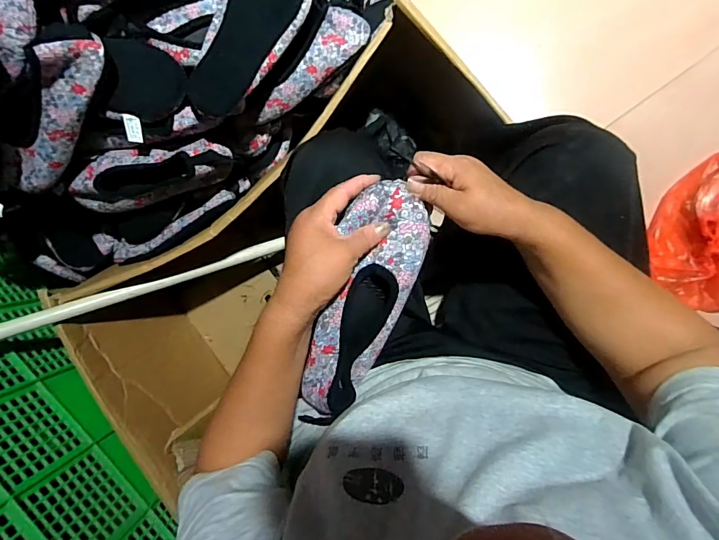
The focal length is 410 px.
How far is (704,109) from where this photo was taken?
82.3 cm

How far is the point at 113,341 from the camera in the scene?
746 millimetres

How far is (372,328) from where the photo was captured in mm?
425

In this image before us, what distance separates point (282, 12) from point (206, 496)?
21.90 inches

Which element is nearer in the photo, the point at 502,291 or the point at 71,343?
the point at 502,291

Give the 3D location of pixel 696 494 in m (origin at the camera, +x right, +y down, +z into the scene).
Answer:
(0.215, 0.143, 0.262)

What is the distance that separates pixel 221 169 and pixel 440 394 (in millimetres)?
433

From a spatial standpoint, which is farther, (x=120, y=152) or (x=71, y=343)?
(x=71, y=343)

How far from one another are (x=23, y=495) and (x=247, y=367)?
0.45 metres

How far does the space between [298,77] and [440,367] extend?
17.49 inches

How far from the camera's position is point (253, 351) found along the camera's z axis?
38.1 centimetres

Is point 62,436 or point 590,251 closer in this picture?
point 590,251

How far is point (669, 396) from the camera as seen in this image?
1.124 ft

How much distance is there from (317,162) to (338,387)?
0.25m

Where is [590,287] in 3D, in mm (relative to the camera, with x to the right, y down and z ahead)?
(216, 16, 384)

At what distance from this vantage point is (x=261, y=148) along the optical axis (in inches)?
26.07

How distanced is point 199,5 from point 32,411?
0.66m

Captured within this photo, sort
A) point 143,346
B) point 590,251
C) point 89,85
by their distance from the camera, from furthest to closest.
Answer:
point 143,346, point 89,85, point 590,251

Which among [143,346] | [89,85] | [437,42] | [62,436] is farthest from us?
[143,346]

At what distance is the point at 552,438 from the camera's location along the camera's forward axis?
0.33 metres

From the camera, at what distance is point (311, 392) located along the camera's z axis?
1.484ft

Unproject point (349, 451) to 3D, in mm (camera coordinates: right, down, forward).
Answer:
(-8, 147, 333)

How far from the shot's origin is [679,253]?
2.529ft
